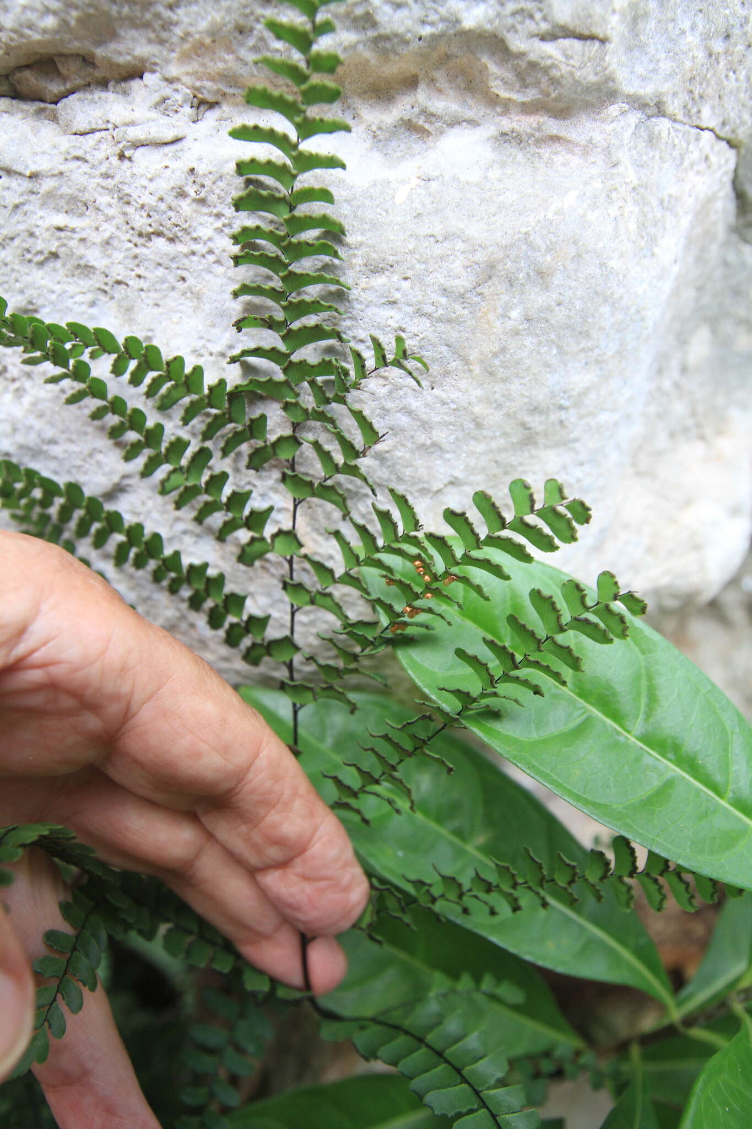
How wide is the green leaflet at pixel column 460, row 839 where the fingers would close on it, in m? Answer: 0.038 m
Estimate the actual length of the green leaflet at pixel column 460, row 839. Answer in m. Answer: 0.129 m
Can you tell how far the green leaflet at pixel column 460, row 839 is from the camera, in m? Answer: 0.225 m
